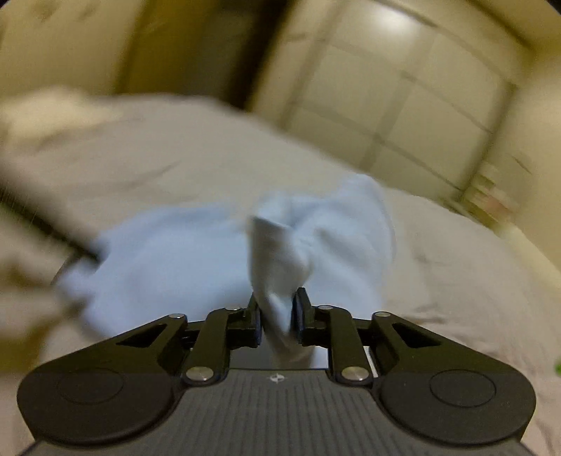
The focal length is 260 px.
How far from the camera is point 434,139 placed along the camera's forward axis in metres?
1.638

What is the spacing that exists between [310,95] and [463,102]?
1.207m

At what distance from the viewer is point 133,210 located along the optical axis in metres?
0.304

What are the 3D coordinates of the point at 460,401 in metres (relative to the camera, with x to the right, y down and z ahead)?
(0.040, 0.037, 0.040)

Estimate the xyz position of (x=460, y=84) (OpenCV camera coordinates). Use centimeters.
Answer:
(135.7, -118.3, 138.9)

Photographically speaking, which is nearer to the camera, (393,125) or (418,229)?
(418,229)

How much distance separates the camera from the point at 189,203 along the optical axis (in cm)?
37.5

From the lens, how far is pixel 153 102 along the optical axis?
2.488 feet

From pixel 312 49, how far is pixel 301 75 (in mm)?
238

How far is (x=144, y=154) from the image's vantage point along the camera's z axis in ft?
1.434

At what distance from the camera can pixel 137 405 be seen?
4.1 cm

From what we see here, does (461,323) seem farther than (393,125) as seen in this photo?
No

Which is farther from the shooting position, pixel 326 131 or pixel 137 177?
pixel 326 131

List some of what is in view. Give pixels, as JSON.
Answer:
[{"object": "garment", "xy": [196, 253]}]

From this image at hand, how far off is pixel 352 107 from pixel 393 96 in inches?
13.17

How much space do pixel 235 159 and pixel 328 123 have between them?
1.465 m

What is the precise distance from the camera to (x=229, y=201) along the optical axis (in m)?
0.433

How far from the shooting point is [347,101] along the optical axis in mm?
1703
